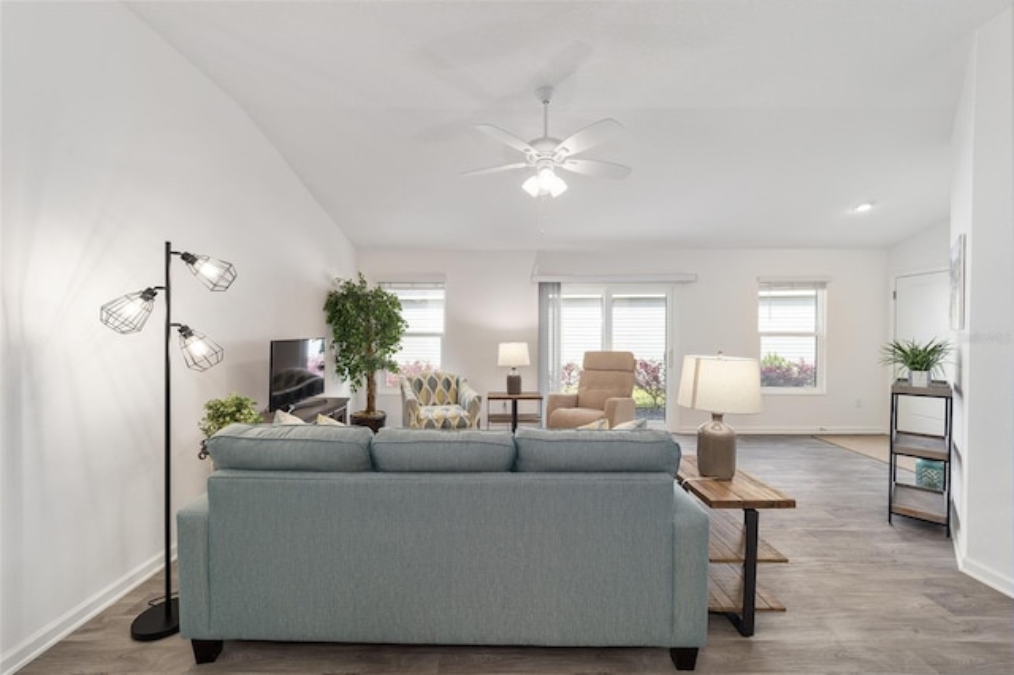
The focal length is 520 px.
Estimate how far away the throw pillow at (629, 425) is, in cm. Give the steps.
Edge pixels: (611, 428), (647, 423)
Real size ≈ 16.2 cm
Size in pixels = √((647 − 611)² + (428 − 423)²) = 36 px
Distance = focal length × real size ÷ size in pixels = 520 × 16.2 ÷ 36 = 234.0 cm
